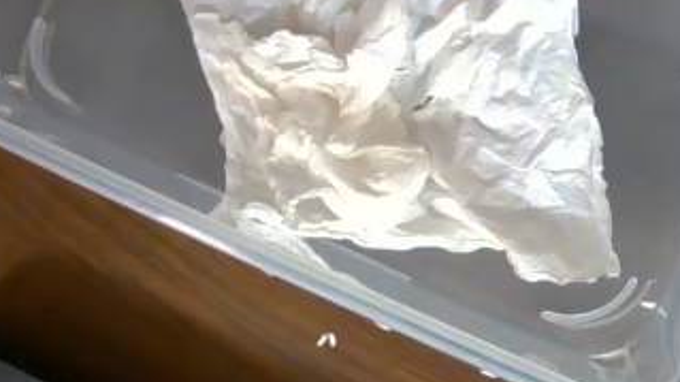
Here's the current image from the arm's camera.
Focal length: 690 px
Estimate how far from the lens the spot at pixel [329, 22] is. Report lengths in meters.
Approx. 0.278 meters.

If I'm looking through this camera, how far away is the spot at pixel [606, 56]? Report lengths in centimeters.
Approx. 26.5 centimeters.

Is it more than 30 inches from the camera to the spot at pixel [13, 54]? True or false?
False.

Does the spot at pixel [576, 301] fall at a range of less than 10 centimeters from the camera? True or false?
False.

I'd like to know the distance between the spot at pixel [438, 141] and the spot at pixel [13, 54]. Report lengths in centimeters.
Approx. 19.9 centimeters.

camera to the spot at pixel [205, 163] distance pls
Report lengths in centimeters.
Approx. 30.3 centimeters.

